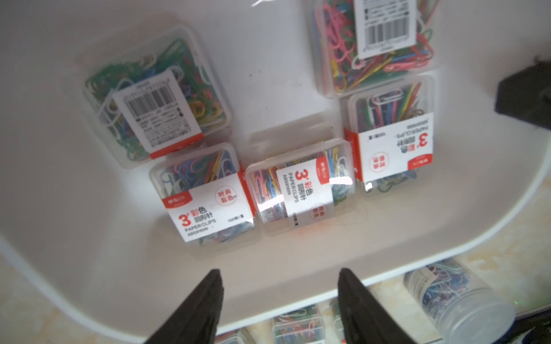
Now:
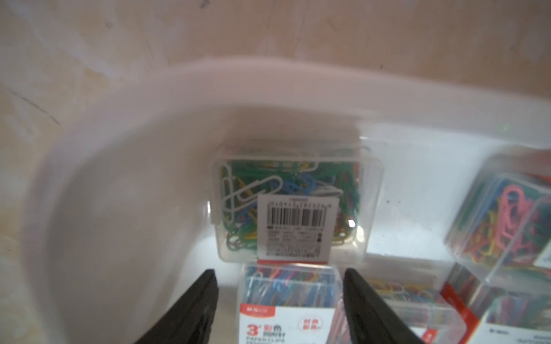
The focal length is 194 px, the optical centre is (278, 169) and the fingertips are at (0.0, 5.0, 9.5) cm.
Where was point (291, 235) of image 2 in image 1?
[158, 120]
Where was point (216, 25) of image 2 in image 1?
out of view
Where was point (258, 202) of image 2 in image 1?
[115, 101]
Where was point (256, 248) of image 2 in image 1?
[141, 144]
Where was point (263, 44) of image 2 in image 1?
out of view
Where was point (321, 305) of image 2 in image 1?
[224, 174]
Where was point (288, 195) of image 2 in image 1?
[133, 85]
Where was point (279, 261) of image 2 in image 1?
[166, 148]
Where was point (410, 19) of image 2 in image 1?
out of view
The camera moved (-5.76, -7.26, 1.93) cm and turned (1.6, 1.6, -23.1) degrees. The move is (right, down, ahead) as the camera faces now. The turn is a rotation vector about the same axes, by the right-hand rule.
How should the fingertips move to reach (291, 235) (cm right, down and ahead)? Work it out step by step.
In image 1: (158, 120)
Lens distortion: small
Without the rotation = (158, 120) rotated by (-1.6, -1.6, 23.1) degrees = (180, 81)
Disparity in y = 81 - 235 = -154 px
Pixels from centre = 81 - 169 = -88 px
Depth = (focal length * move down - pixels from centre * move ahead) / disparity = (194 * (-7.26) - (-88) * 1.93) / (-154) = (-1408.44 - (-169.84)) / (-154) = -1238.6 / (-154) = 8.0 cm
Right of the camera = (x - centre x) * depth / focal length = (291 - 278) * 8.0 / 194 = 0.5 cm
Down from the camera = (y - centre y) * depth / focal length = (235 - 169) * 8.0 / 194 = 2.7 cm
Offset = (right, down, depth) - fingertips = (0.5, 2.7, 8.0) - (0.0, 5.0, 9.5) = (0.5, -2.3, -1.5) cm
Would closing now pinch that exact spot? no
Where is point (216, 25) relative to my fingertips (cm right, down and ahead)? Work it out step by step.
In image 1: out of view, so can't triangulate
Estimated depth ~ 8.2 cm
Right of the camera ~ -2.6 cm
Down from the camera ~ -5.7 cm
Offset = (right, down, depth) - fingertips = (-2.6, -5.7, 8.2) - (0.0, 5.0, 9.5) = (-2.6, -10.7, -1.3) cm
Would closing now pinch that exact spot? no
